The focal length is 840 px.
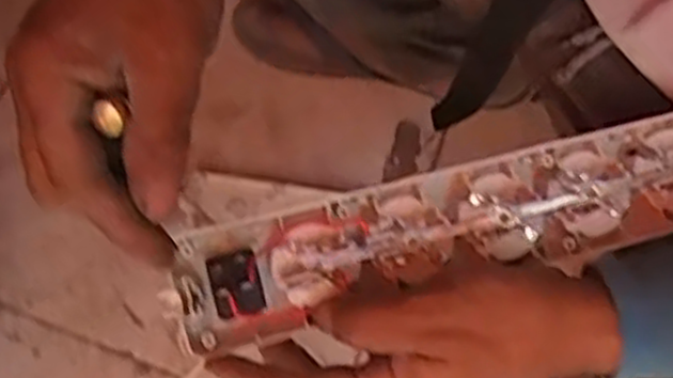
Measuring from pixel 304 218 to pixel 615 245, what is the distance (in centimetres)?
15.1

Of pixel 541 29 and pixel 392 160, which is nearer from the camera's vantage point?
pixel 541 29

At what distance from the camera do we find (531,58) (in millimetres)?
460

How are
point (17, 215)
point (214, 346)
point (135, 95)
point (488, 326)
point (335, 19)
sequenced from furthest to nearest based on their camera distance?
point (17, 215) → point (335, 19) → point (214, 346) → point (488, 326) → point (135, 95)

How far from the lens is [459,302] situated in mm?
335

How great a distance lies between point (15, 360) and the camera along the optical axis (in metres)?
0.74

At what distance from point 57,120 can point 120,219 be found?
0.04 metres

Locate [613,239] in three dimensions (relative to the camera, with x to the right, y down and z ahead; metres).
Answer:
(0.133, 0.024, 0.402)

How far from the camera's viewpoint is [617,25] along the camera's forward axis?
420 mm

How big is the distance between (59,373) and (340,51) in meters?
0.38

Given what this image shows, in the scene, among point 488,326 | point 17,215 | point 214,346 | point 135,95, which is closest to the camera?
point 135,95

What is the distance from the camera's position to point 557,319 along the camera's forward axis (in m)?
0.33

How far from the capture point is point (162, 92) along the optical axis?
0.989 feet

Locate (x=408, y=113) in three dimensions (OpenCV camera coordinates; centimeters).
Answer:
(6.8, -7.1, 79.3)

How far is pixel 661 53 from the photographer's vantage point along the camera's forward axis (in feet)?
1.36

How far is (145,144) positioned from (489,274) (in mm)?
146

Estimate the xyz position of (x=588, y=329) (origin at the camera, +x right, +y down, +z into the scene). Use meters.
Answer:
(0.100, 0.056, 0.334)

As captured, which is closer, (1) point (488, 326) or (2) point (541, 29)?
(1) point (488, 326)

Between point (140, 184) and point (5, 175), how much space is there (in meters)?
0.53

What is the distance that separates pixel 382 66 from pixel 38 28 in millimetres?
474

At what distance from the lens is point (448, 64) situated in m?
0.70

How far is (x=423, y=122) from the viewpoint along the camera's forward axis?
78.4 centimetres

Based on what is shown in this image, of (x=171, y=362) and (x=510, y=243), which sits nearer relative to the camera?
(x=510, y=243)
